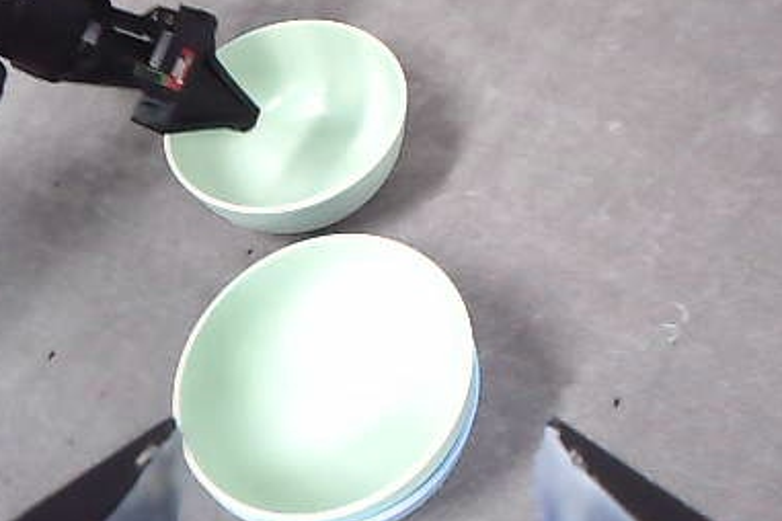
**Question:** How far must the jaws travel forward to reach the level of the pale green bowl @ (327, 85)?
**Answer:** 16.7 inches

**Question:** how far left or right do the fingers have to go to be in line with the pale green bowl @ (327, 85)
**Answer:** left by 0.8 inches

